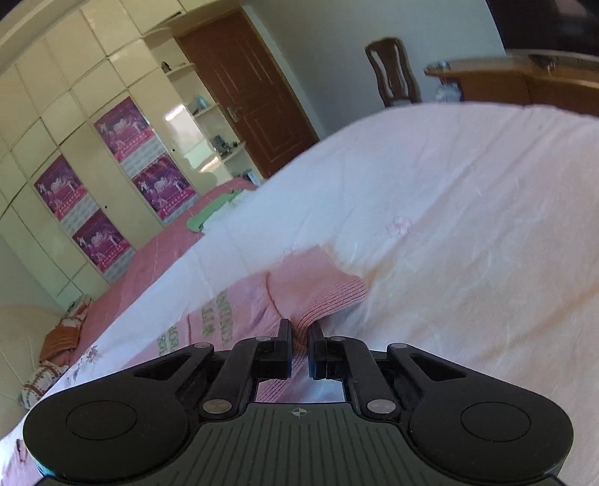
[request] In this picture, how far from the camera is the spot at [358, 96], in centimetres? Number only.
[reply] 214.8
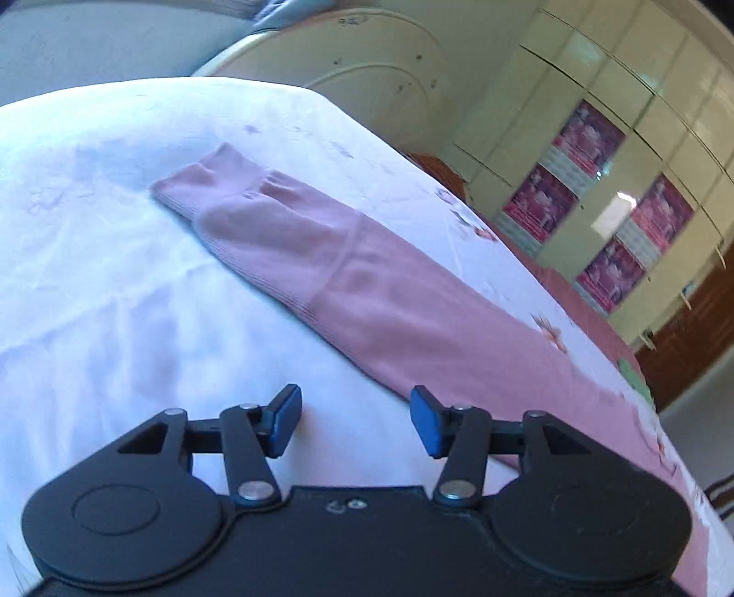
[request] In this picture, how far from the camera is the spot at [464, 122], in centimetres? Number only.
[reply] 203.0
